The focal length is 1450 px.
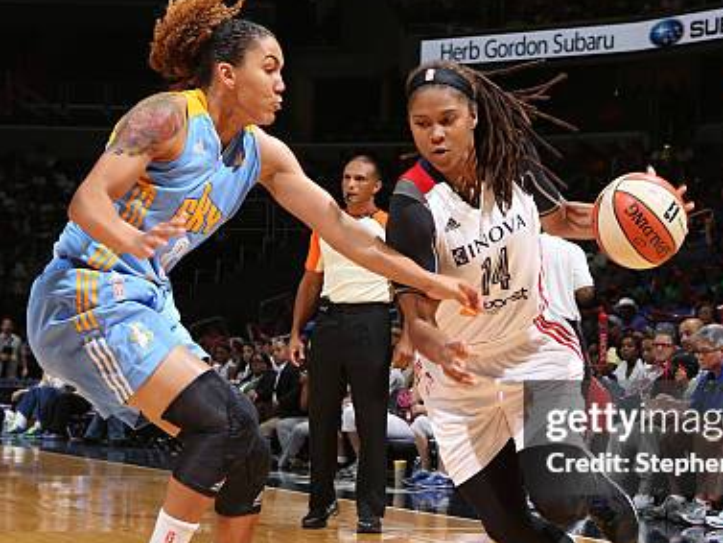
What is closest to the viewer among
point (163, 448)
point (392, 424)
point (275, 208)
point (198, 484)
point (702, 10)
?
point (198, 484)

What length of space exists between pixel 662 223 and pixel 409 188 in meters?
0.90

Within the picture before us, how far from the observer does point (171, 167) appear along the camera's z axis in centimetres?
434

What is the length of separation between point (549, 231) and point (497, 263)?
0.42 meters

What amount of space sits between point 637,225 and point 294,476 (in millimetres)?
8554

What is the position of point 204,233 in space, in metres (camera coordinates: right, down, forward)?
(-0.49, -0.12, 4.53)

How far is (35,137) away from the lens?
112 feet

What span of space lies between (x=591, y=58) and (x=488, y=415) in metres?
21.9

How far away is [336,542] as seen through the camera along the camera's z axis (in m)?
7.93

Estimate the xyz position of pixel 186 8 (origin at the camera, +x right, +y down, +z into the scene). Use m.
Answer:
(-0.55, -0.82, 4.60)

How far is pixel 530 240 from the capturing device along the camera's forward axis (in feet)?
15.6

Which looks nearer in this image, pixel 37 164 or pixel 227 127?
pixel 227 127

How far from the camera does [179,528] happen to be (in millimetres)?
4273

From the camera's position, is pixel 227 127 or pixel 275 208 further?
pixel 275 208

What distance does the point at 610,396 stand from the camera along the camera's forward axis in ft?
35.2

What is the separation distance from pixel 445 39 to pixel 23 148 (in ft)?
39.8

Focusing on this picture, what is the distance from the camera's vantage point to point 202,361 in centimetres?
440

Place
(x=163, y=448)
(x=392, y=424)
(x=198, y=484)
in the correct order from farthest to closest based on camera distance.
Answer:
1. (x=163, y=448)
2. (x=392, y=424)
3. (x=198, y=484)

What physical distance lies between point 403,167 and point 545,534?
2599 cm

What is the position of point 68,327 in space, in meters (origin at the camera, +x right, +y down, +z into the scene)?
(-0.87, 0.17, 4.34)

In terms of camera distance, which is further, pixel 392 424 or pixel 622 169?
pixel 622 169

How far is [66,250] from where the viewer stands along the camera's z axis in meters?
4.40

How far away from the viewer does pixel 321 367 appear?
28.4 ft
